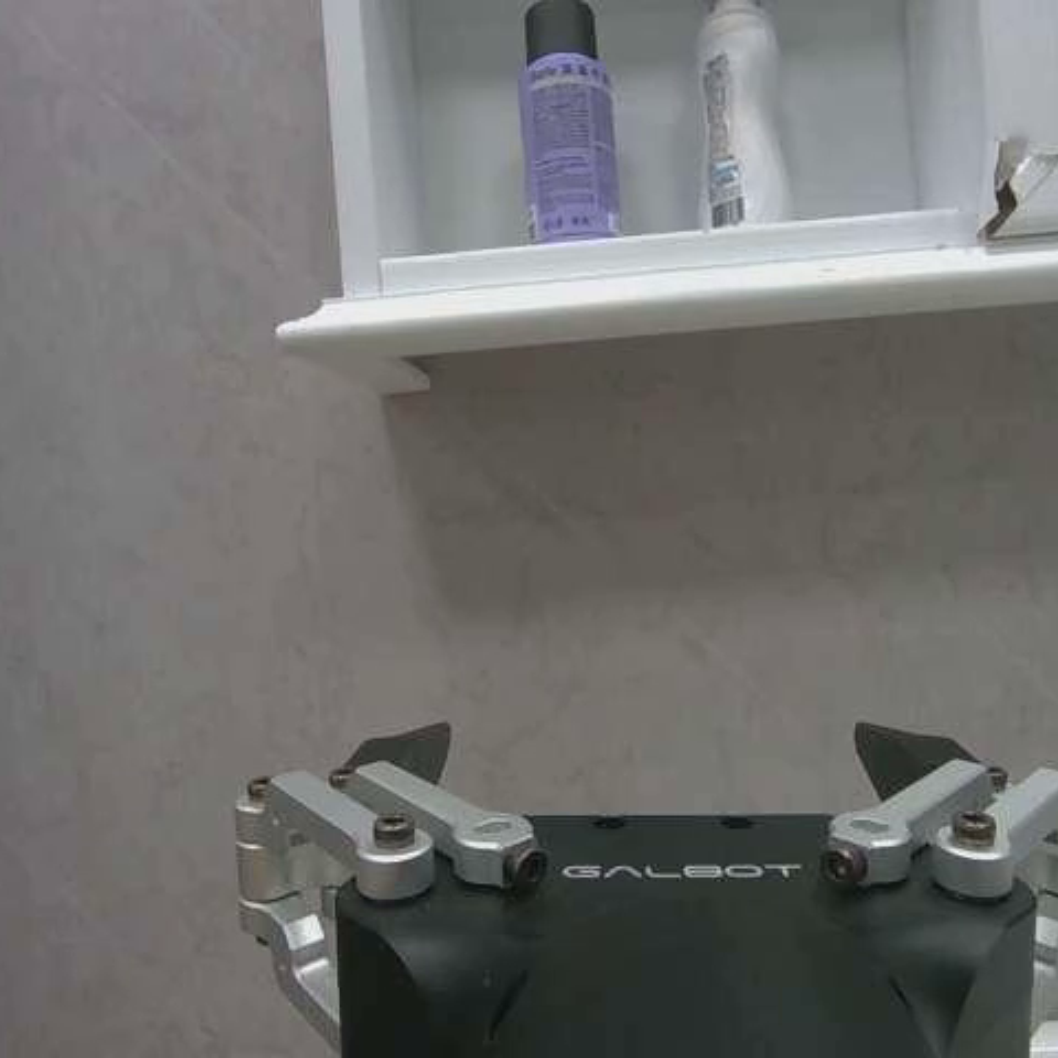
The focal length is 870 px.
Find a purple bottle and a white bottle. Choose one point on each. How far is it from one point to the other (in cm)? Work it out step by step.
Purple bottle: pixel (565, 93), depth: about 39.8 cm
White bottle: pixel (746, 170), depth: about 42.0 cm
Gap in the image plane: about 9.1 cm
Depth gap = 42.0 - 39.8 = 2.2 cm
Total distance = sqrt(gap in the image plane^2 + depth gap^2) = sqrt(9.1^2 + 2.2^2) = 9.4 cm
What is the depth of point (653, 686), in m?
0.48
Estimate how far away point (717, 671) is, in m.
0.48
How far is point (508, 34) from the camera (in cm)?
47.4
